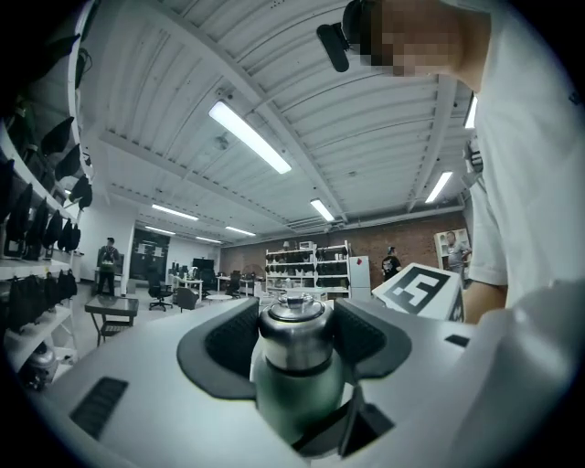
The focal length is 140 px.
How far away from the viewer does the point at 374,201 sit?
3369 mm

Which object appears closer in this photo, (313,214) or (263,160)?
(263,160)

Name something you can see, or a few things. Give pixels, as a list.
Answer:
- steel lid [293,323]

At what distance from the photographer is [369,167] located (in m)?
2.197

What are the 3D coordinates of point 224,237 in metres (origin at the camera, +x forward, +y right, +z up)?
(5.186, -2.812, -0.150)

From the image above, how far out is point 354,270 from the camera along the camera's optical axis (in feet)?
12.465

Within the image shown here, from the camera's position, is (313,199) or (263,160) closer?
(263,160)

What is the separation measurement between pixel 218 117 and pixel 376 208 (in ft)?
13.506

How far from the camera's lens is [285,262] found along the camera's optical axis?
4636mm

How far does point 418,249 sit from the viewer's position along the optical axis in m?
3.171

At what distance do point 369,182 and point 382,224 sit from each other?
1.885 meters

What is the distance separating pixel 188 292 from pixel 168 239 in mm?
3526

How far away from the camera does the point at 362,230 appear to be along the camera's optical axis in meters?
4.157

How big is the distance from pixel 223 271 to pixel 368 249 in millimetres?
5397

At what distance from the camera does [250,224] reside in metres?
4.855

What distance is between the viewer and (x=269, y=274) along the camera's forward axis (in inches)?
186.27

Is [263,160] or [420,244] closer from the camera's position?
[263,160]

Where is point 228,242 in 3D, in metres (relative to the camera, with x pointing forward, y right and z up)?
(5.177, -2.646, -0.368)
